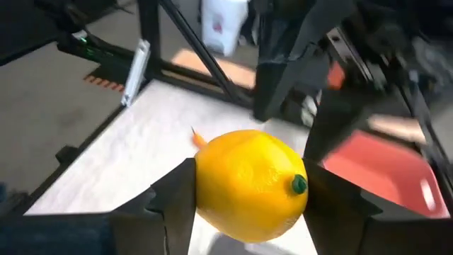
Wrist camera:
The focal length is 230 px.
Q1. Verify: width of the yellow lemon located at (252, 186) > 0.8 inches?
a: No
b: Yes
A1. b

